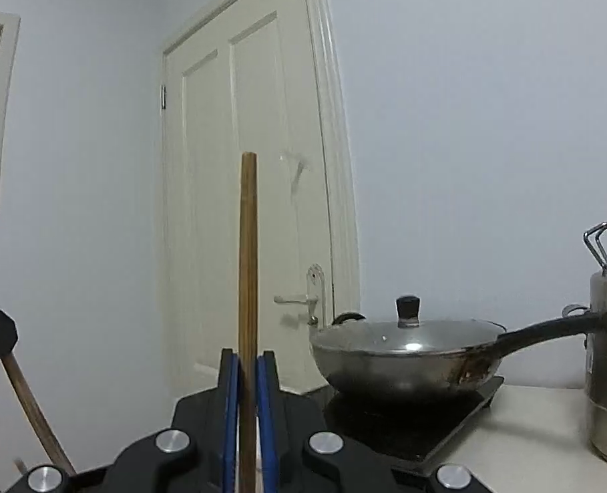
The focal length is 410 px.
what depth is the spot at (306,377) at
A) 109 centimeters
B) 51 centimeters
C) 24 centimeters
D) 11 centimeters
A
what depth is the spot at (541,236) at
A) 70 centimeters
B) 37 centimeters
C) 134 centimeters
A
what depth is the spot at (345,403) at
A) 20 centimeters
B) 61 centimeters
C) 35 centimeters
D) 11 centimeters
B
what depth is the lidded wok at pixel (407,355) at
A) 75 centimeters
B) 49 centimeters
B
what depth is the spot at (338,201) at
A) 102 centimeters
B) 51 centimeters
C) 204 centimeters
A
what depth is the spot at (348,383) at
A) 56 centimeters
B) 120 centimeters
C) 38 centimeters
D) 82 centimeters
A
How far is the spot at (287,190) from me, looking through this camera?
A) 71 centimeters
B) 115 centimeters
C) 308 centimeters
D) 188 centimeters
B
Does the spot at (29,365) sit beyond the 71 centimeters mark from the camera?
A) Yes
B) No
A
